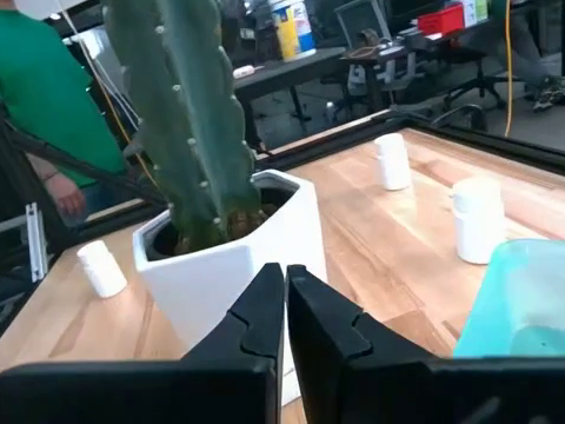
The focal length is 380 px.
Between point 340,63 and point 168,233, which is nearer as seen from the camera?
point 168,233

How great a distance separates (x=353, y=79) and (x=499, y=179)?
10.471 feet

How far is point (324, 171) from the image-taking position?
69.6cm

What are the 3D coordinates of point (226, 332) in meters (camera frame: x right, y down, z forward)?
(-0.010, 0.021, 0.066)

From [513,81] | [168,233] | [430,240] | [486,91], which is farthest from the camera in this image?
[486,91]

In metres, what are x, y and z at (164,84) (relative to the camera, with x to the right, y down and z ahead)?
(-0.068, -0.073, 0.212)

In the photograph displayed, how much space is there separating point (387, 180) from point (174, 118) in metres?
0.385

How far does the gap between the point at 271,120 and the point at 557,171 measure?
3787 mm

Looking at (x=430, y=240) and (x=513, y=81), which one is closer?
(x=430, y=240)

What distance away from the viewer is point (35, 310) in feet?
1.737

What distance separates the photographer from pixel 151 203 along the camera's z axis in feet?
2.459

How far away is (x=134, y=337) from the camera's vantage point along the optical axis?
40.3cm

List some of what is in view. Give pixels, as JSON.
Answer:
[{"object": "green shirt", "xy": [17, 83]}]

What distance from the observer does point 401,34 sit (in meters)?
2.547

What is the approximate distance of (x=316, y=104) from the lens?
3.967 m

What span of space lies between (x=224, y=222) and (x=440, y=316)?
191 millimetres

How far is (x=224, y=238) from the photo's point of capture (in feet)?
0.841

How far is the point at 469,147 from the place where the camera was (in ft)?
1.966
